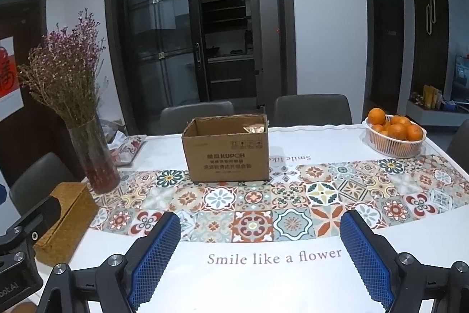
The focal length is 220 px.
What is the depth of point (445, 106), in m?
2.074
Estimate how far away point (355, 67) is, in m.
1.576
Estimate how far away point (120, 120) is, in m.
1.793
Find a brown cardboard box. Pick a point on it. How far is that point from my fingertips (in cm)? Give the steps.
Where the fingertips would meet: at (261, 213), depth ≈ 12.9 cm
Brown cardboard box: at (227, 150), depth ≈ 58.4 cm
Forward = object depth − fingertip depth = 58.4 − 12.9 = 45.5 cm
Right of the fingertips ≈ -8.4 cm
Down from the fingertips ≈ -3.9 cm
Total distance = √(forward² + right² + down²) = √(45.5² + (-8.4)² + (-3.9)²) = 46.4 cm
